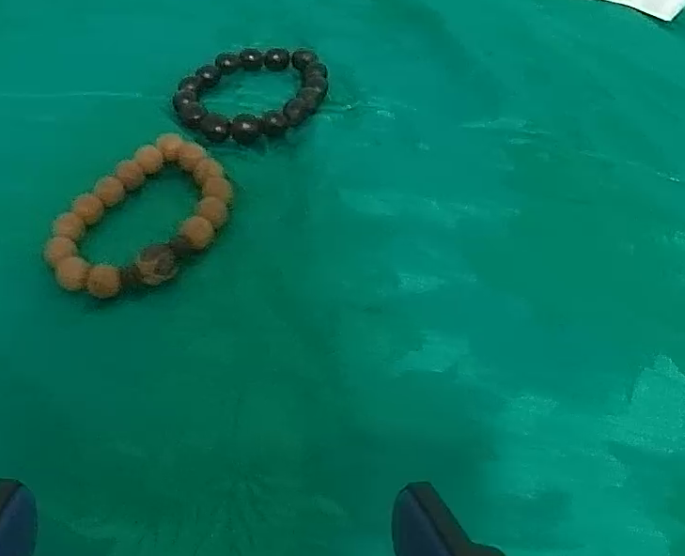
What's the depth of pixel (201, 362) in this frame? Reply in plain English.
Looks like 16.5 cm.
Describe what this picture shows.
Two beaded bracelets, one tan-orange and one black, lie on a green surface, with the dark tips of a gripper at the bottom edge and a bit of white in the top right corner.
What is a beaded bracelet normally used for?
It is normally worn around the wrist as jewellery.
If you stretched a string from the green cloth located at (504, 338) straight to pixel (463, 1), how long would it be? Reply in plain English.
28.2 cm or so.
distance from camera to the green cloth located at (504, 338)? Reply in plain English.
Looks like 18.9 cm.
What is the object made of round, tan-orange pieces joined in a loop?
It is a beaded bracelet.
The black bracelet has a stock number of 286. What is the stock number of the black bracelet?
286
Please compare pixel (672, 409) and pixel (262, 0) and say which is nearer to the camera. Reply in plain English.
Pixel (672, 409), it seems.
